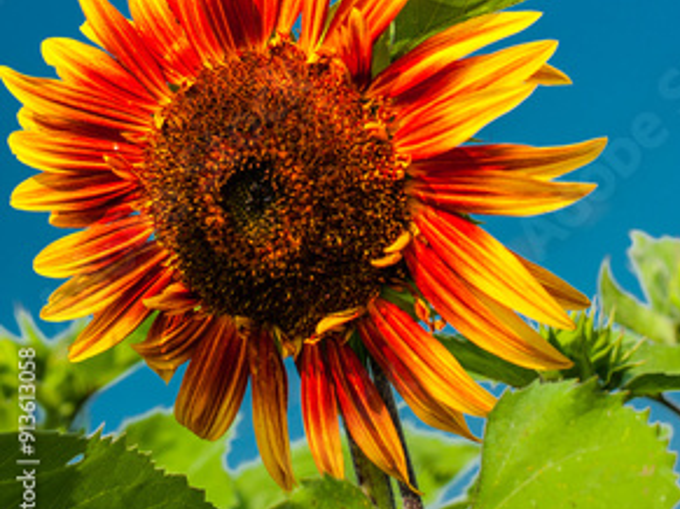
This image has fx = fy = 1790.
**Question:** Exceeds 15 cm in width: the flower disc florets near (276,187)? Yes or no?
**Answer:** no

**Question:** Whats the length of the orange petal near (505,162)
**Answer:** about 5.0 cm

